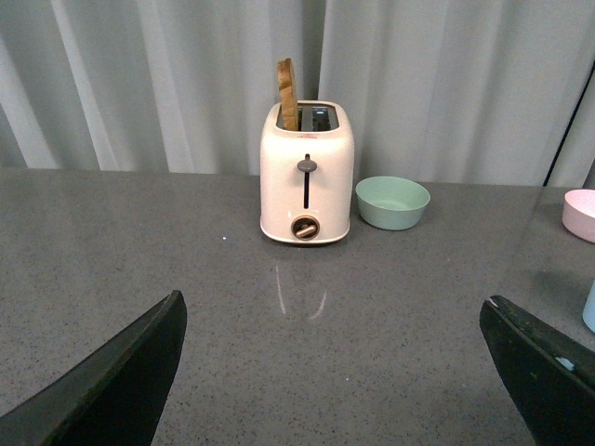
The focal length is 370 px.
Operator: Do I correct left or right to get aligned with the brown slice?
Robot: left
Operator: Measure how far the toaster is from the gripper's fingertips. (Unit: meters) Leave out the unit.
Robot: 0.366
Operator: What is the depth gap between the gripper fingertips and the brown slice, along the approach direction only? (Unit: meters) Leave out the unit.
Robot: 0.447
